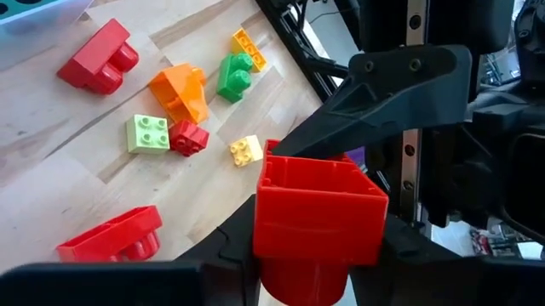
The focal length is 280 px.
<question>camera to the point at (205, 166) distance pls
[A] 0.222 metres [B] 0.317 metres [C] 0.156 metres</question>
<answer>B</answer>
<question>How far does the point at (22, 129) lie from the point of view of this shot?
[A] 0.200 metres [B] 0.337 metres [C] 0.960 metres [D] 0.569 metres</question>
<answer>A</answer>
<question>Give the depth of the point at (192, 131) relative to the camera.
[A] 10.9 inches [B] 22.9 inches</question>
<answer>A</answer>
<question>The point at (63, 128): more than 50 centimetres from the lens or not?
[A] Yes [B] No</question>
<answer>B</answer>
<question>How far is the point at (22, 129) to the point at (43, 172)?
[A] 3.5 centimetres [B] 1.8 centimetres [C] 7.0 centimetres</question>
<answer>A</answer>
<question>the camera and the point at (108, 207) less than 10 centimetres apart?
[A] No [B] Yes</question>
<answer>A</answer>
